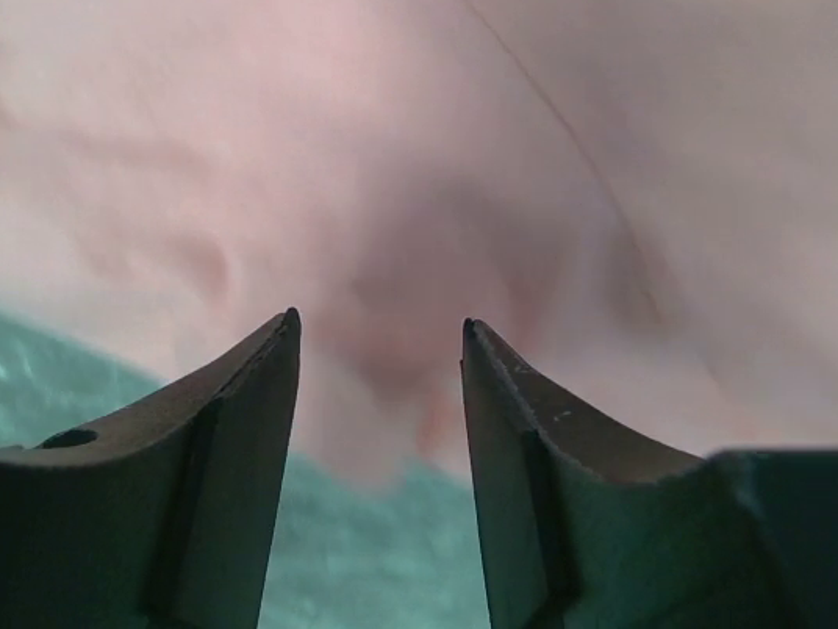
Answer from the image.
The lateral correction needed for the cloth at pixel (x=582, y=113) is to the right.
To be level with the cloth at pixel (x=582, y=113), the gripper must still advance 0.05 m.
